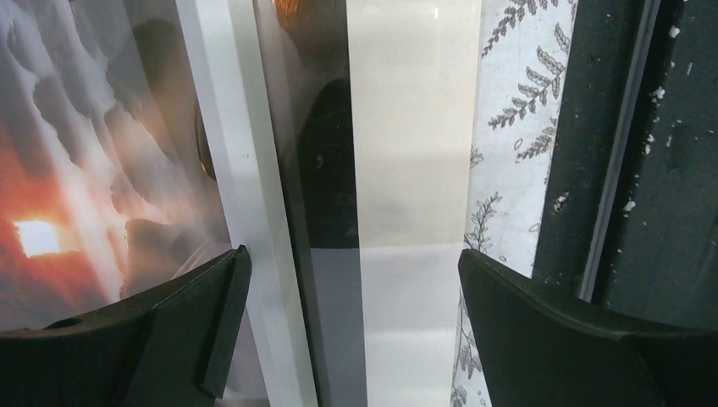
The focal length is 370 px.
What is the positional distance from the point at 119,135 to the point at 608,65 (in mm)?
214

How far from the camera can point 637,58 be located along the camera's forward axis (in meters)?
0.146

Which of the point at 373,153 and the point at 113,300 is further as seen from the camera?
the point at 113,300

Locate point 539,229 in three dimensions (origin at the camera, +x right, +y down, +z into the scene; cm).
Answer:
(8.6, 1.1, 17.5)

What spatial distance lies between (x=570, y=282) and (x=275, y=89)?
0.576 feet

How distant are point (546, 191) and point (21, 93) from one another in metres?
0.243

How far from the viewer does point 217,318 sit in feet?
0.374

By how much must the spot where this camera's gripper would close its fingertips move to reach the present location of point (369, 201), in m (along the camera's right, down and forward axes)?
(0.006, -0.022, 0.023)

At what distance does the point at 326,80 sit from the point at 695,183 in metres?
0.169

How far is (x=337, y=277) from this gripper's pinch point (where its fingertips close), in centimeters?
4.6

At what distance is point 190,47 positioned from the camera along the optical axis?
12.7 cm

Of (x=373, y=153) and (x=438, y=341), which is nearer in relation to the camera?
(x=373, y=153)

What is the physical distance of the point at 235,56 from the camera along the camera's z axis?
12.6 centimetres

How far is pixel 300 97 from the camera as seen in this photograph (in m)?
0.154

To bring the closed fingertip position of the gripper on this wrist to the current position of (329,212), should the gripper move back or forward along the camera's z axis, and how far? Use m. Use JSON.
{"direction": "forward", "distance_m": 0.026}

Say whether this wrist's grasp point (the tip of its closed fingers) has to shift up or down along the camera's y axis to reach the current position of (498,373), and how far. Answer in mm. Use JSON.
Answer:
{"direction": "down", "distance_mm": 31}

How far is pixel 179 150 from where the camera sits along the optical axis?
0.166m

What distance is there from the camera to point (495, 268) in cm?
11.6

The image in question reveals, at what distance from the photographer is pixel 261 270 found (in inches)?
6.37

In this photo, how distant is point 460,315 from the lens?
0.198 m

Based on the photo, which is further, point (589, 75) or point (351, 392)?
point (351, 392)

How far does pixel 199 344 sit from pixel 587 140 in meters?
0.175

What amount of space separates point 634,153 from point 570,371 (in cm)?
13.2

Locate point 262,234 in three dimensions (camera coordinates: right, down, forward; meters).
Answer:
(-0.041, 0.011, 0.153)

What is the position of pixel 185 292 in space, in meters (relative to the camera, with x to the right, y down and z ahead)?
(-0.046, 0.022, 0.095)
